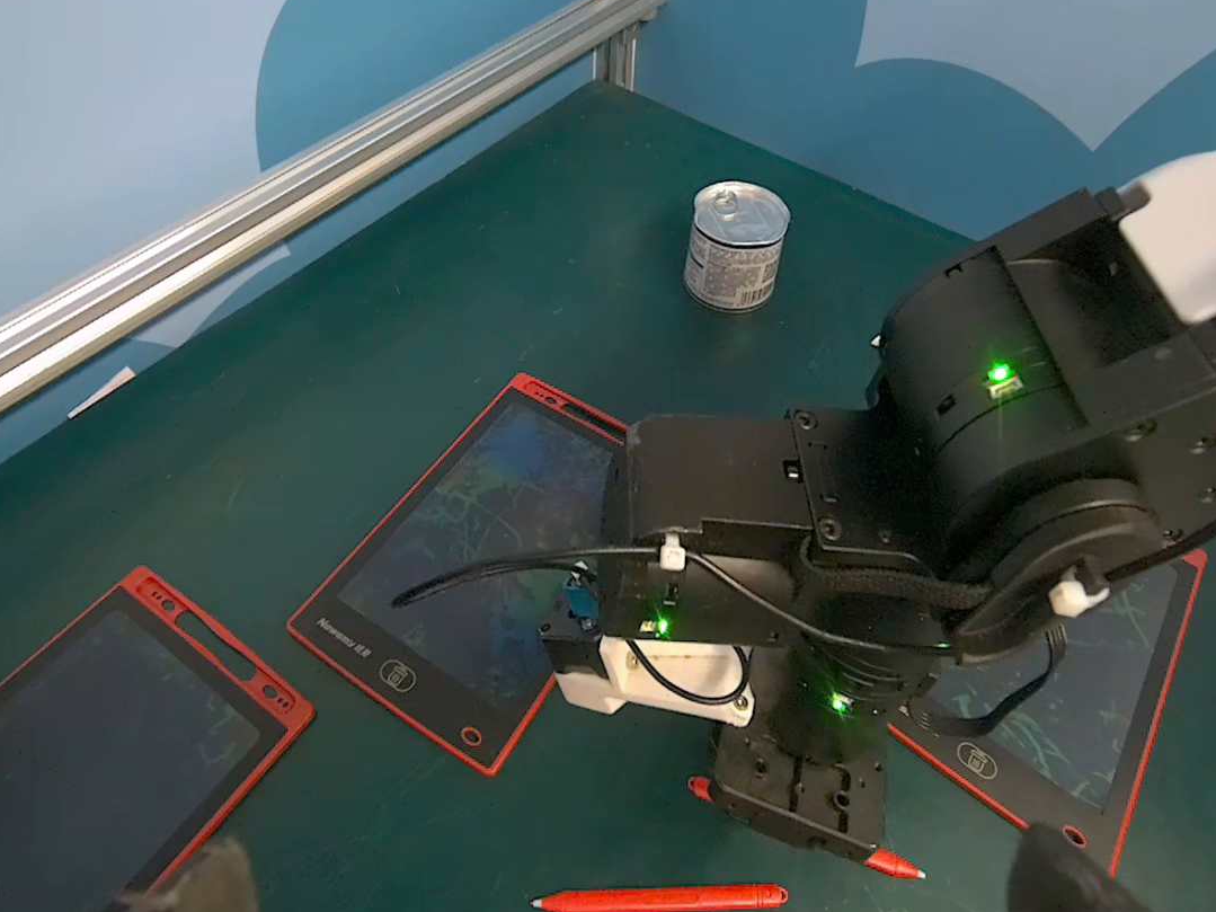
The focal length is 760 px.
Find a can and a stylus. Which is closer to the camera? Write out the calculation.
Can: at (737, 228), depth ≈ 55.4 cm
Stylus: at (722, 895), depth ≈ 34.7 cm
Compare the depths: 34.7 < 55.4
Answer: stylus
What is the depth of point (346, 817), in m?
0.359
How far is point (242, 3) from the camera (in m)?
0.485
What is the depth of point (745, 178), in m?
0.695
